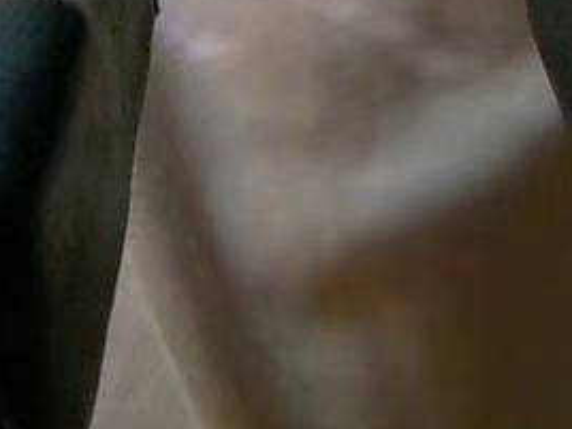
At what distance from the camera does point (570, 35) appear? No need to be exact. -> 9 centimeters
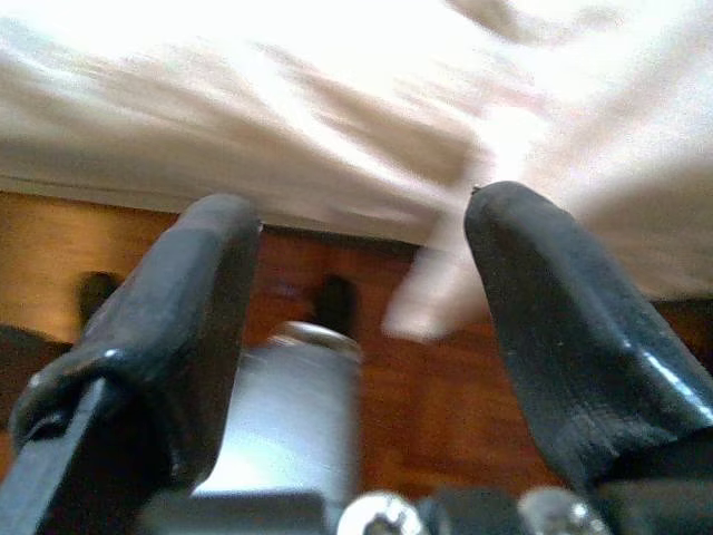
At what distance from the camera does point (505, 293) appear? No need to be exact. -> 8 centimeters
